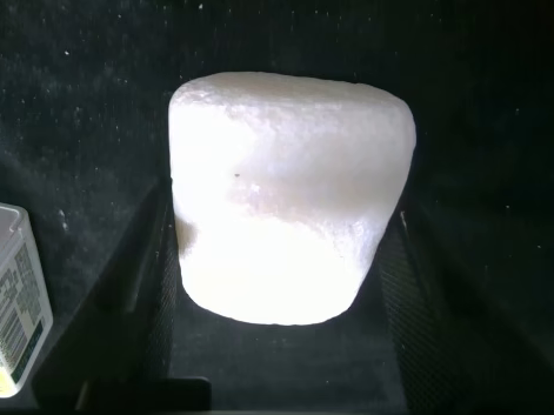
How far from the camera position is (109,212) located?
12.8 centimetres

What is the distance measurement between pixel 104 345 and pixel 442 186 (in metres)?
0.099

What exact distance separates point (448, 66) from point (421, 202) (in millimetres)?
43

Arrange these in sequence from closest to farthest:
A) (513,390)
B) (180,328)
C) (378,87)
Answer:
(513,390), (378,87), (180,328)

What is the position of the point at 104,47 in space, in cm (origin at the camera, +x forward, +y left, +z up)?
(8.9, 4.2, 3.9)

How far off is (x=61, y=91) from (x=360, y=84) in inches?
3.04

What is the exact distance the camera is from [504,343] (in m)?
0.084

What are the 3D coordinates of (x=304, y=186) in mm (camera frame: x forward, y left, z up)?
(102, -7, 6)

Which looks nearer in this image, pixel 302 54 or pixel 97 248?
pixel 302 54

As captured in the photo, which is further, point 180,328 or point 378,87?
point 180,328

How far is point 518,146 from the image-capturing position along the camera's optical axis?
0.346 feet

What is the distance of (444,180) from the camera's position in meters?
0.114

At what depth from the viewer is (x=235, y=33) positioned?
0.087 meters

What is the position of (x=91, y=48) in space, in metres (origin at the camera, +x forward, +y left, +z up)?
(0.089, 0.045, 0.039)

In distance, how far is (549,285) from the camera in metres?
0.145

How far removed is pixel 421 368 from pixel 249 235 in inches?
2.19

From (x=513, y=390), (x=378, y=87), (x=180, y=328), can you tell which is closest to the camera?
(x=513, y=390)

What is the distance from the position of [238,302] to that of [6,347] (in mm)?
86

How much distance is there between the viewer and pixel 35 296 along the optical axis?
0.145 meters

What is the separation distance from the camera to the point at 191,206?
0.108 meters

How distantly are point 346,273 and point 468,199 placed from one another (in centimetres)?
4.3

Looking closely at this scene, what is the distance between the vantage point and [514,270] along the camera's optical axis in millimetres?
140
